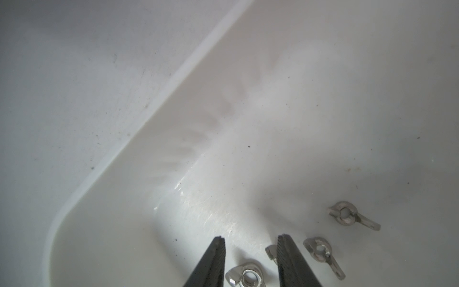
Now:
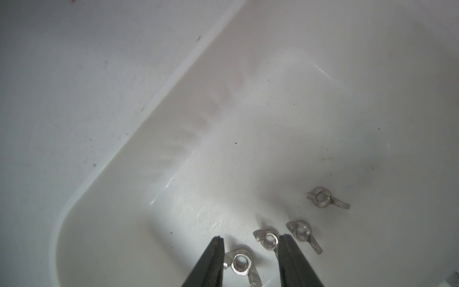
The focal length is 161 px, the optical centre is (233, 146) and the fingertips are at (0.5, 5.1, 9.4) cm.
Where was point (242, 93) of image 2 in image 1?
[258, 91]
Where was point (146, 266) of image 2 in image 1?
[148, 273]
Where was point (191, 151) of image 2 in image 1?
[200, 153]
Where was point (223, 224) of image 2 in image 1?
[232, 235]
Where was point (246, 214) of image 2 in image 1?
[258, 225]
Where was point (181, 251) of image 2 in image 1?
[185, 260]
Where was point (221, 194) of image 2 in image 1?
[232, 202]
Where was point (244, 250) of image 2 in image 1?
[253, 265]
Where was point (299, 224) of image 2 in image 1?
[318, 242]
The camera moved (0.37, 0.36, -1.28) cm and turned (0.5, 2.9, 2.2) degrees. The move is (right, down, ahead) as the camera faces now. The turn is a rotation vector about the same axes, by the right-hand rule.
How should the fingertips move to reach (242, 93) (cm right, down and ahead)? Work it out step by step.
Match in image 1: (258, 91)
Lens distortion: small
Corrected for the turn = (258, 91) rotated by (-0.5, -2.9, -2.2) degrees = (248, 92)
Disparity in x = 248 - 242 = 6 px, too small to triangulate
Estimated depth ≈ 14.0 cm
Right of the camera ≈ 0.8 cm
Down from the camera ≈ -4.3 cm
From the fingertips = (right, down, depth) - fingertips = (0.8, -4.3, 14.0) - (0.5, 5.1, 9.4) = (0.3, -9.4, 4.6) cm
Would the fingertips close on that exact spot? no
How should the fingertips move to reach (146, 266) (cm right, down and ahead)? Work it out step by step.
Match in image 1: (148, 273)
Lens distortion: small
Corrected for the turn = (148, 273) rotated by (-0.5, -2.9, -2.2) degrees = (142, 282)
Disparity in y = 282 - 266 = 16 px
Pixels from centre = 282 - 146 = 136 px
Depth = (focal length * move down - pixels from centre * move ahead) / disparity = (161 * 0.36 - 136 * (-1.28)) / 16 = (57.96 - (-174.08)) / 16 = 232.04 / 16 = 14.5 cm
Right of the camera ≈ -7.9 cm
Down from the camera ≈ 10.1 cm
From the fingertips = (right, down, depth) - fingertips = (-7.9, 10.1, 14.5) - (0.5, 5.1, 9.4) = (-8.4, 5.0, 5.1) cm
Would the fingertips close on that exact spot? no
